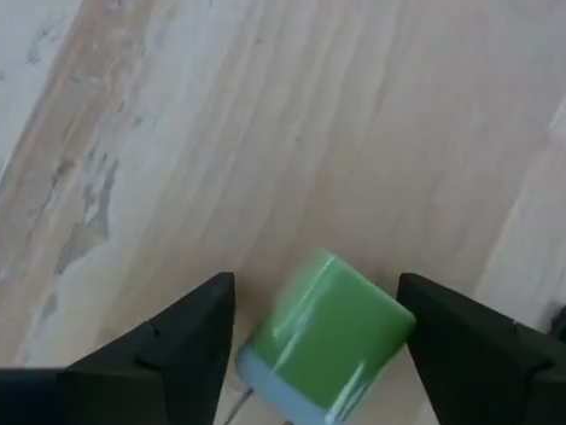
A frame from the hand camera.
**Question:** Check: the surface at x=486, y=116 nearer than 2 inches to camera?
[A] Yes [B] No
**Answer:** B

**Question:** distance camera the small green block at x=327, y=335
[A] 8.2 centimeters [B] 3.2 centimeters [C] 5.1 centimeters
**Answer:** A

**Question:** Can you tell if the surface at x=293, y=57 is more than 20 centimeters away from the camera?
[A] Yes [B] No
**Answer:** B

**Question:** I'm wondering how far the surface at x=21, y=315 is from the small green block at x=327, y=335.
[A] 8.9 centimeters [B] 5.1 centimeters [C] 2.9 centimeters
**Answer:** A

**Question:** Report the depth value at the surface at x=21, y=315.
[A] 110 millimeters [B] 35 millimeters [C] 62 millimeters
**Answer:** A

